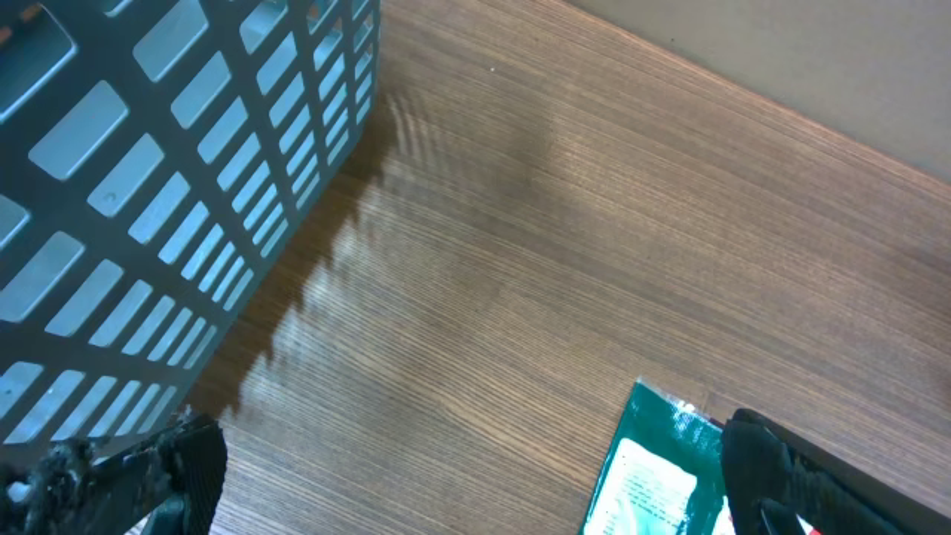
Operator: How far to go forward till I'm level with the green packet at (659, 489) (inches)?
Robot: 5.5
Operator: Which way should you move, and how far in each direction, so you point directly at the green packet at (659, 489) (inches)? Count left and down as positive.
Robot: [-4.5, 7.4]
